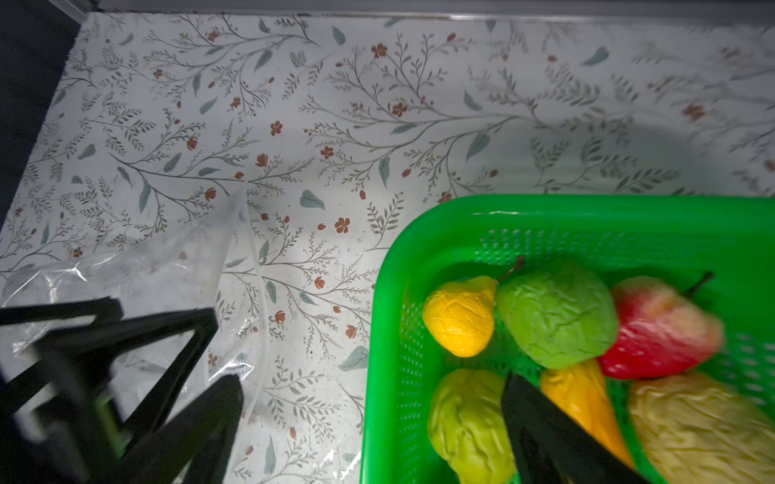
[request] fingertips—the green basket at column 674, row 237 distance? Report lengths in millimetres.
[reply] 194
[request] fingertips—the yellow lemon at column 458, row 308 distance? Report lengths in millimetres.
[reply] 121
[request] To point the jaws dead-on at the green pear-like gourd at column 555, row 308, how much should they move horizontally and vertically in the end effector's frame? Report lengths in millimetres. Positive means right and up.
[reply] [116, -28]
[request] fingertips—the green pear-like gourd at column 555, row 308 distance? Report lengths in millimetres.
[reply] 139
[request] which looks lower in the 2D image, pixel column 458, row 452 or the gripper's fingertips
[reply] pixel column 458, row 452
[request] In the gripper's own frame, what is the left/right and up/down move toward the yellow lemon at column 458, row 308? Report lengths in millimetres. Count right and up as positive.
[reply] [64, -46]
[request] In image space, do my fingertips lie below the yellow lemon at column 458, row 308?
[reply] yes
